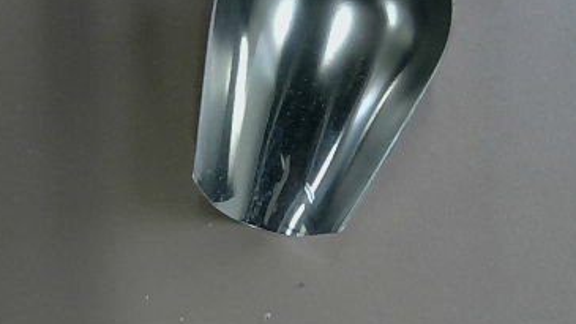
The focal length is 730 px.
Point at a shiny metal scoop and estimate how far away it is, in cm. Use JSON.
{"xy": [332, 2], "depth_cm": 30.4}
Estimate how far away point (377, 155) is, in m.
0.318
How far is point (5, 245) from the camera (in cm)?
32.4
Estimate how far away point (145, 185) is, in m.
0.329
